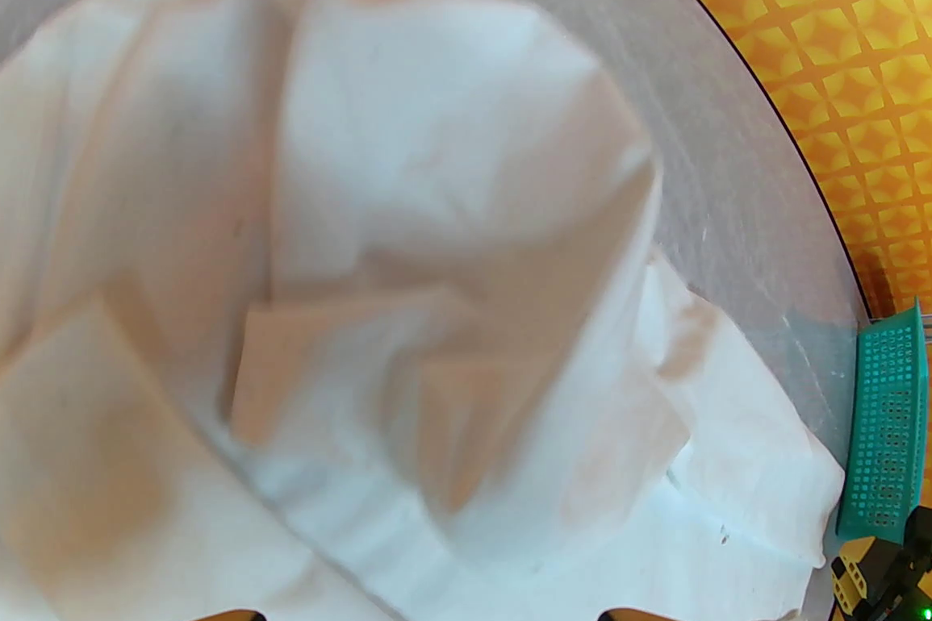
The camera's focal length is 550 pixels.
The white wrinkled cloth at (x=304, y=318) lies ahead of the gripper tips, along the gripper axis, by 8.5 centimetres.
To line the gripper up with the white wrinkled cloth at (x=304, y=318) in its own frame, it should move 2.4 centimetres to the left and 2.2 centimetres up.
